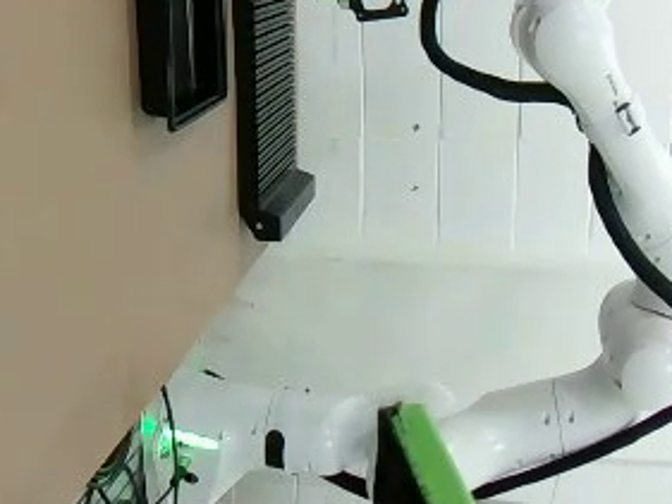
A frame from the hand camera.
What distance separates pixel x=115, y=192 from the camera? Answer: approx. 0.61 m
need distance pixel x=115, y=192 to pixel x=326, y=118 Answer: approx. 1.54 m
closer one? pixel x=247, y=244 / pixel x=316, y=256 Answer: pixel x=247, y=244
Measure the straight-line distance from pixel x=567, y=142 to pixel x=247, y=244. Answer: approx. 1.28 m
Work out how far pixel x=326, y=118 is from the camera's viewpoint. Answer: approx. 2.11 m
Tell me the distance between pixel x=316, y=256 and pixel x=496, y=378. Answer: approx. 0.56 m
